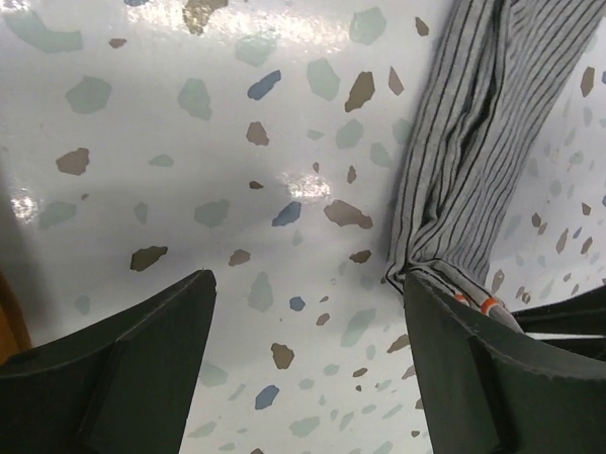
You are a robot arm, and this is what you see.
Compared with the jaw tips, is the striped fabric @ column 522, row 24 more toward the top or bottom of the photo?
The striped fabric @ column 522, row 24 is closer to the top edge than the jaw tips.
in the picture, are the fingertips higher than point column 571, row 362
Yes.
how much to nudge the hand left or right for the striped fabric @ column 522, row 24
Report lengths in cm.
Roughly 11 cm right for the striped fabric @ column 522, row 24.
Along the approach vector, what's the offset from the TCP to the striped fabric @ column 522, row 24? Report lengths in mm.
About 132 mm.
